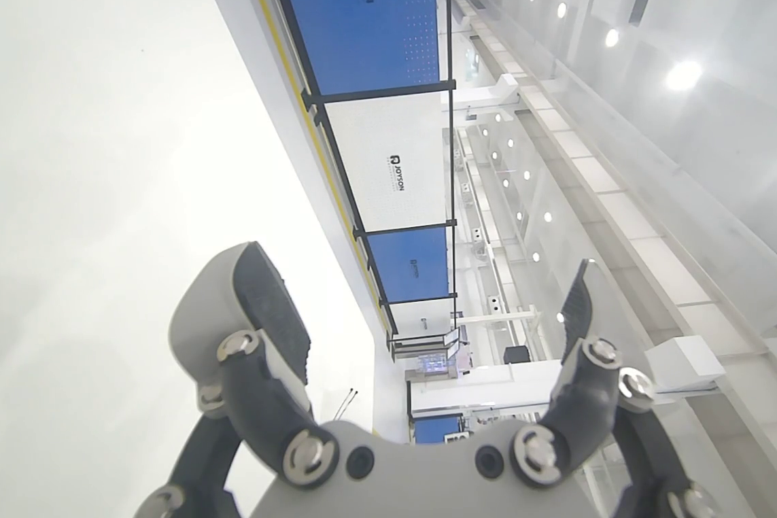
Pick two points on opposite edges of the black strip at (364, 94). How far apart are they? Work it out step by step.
Real span ~ 99.8 cm
Edges: (312, 101), (456, 84)
Span in the image = sqrt((456 - 312)**2 + (101 - 84)**2) = 145 px
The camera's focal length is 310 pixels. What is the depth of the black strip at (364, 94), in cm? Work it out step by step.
Depth = focal length * real span / span in the image = 310 * 99.8 / 145 = 213.4 cm
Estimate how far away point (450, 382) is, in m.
4.569
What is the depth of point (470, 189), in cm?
652.7
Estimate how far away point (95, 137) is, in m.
0.201
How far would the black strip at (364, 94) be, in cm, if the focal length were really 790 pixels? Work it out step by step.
Depth = focal length * real span / span in the image = 790 * 99.8 / 145 = 543.7 cm
